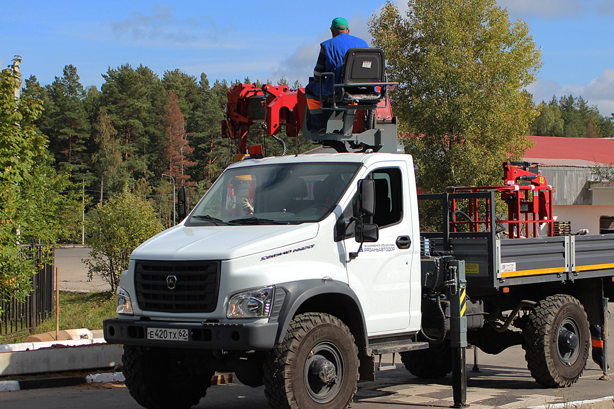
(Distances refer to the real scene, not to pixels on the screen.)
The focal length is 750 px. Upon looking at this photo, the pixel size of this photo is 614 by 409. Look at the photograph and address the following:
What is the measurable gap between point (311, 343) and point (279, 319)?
0.42 metres

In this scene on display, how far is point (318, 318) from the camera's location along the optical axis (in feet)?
22.4

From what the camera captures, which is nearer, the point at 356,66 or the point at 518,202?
the point at 356,66

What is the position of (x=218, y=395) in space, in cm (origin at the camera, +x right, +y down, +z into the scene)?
(-108, 235, 925)

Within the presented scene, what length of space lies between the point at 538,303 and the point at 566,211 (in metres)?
33.0

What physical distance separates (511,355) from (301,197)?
22.3 ft

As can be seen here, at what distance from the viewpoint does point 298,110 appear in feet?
37.2

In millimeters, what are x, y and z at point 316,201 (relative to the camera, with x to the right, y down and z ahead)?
(97, -31, 7414)

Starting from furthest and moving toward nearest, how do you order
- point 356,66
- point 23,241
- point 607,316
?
1. point 23,241
2. point 607,316
3. point 356,66

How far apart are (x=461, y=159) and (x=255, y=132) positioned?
118 ft

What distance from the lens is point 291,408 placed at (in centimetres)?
654

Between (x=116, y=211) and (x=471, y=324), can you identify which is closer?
(x=471, y=324)

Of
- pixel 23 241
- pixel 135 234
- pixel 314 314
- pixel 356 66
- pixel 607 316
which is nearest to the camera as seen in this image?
pixel 314 314

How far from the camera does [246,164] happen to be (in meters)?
8.29

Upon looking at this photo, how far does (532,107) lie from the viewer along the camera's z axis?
30.4 meters

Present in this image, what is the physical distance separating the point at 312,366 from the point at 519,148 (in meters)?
24.3

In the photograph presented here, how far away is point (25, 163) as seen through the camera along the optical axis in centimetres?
1178

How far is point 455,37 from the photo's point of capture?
2688cm

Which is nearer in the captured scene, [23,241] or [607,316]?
[607,316]

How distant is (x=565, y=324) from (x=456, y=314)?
2.39m

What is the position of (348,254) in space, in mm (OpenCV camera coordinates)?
(395, 481, 7217)

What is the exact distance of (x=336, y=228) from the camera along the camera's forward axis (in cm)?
717

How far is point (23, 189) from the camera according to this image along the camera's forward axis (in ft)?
39.7
